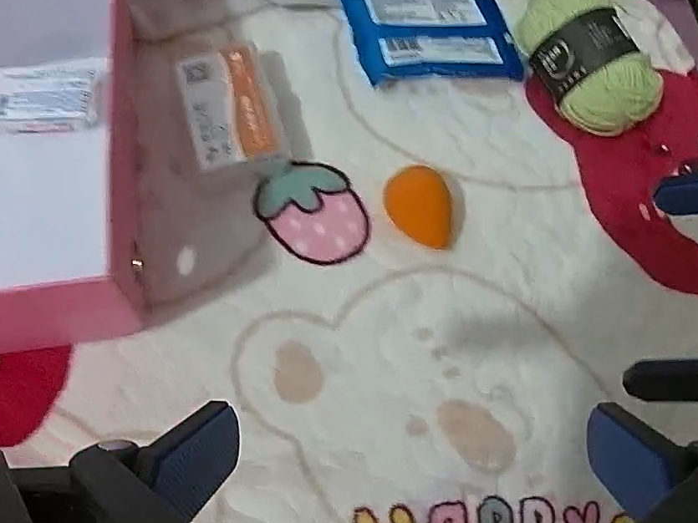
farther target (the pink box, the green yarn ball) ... the green yarn ball
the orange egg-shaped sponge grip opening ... 4.1 centimetres
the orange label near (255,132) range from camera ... 35.9 centimetres
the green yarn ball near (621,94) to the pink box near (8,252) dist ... 40.8 centimetres
